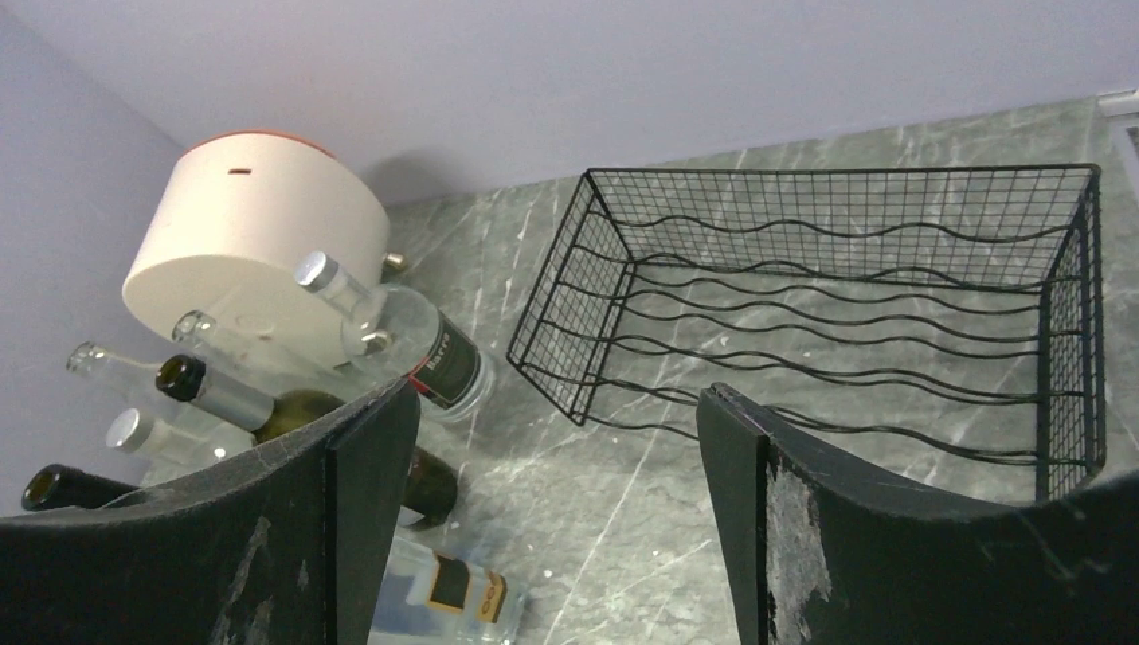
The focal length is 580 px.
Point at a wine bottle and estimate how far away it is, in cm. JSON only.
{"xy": [400, 341], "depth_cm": 53.3}
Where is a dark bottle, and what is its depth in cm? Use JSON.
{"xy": [61, 487], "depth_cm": 35.5}
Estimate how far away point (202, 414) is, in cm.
52.2
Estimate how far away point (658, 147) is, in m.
0.704
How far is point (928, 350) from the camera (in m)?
0.486
